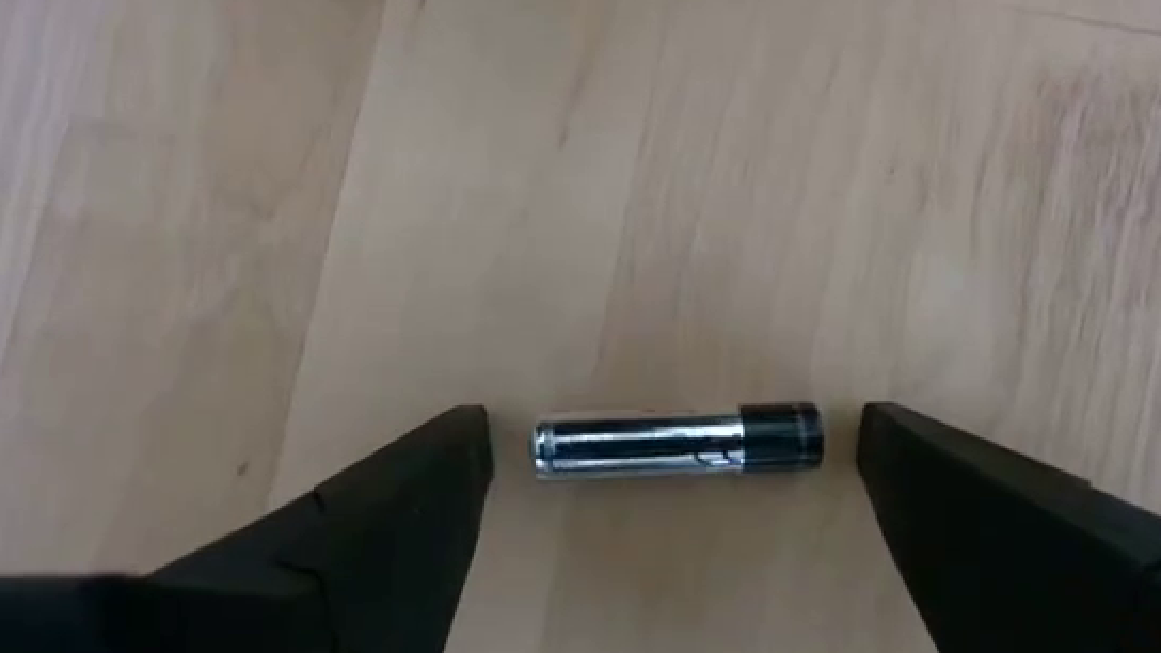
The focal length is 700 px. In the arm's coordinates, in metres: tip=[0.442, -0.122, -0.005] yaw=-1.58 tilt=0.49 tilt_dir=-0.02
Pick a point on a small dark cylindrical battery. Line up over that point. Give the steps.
Small dark cylindrical battery: at (758, 438)
Where the gripper would land: (673, 417)
Gap right in the picture ≈ 0.012 m
Gap up in the picture ≈ -0.003 m
Picture right, in the arm's axes = (cos(yaw), sin(yaw)) = (cos(-1.58), sin(-1.58)) = (-0.009, -1.000)
Picture up, in the arm's axes = (-sin(yaw), cos(yaw)) = (1.000, -0.009)
Move = gap right × picture right + gap up × picture up = 0.012 × (-0.009, -1.000) + (-0.003) × (1.000, -0.009) = (-0.003, -0.012) m
New position = tip + move = (0.442, -0.122) + (-0.003, -0.012) = (0.439, -0.134) m
Length of the move = √((-0.003)² + (-0.012)²) = 0.012 m
Lined up to begin with (within 0.02 m)? 0.012 < 0.02, so yes
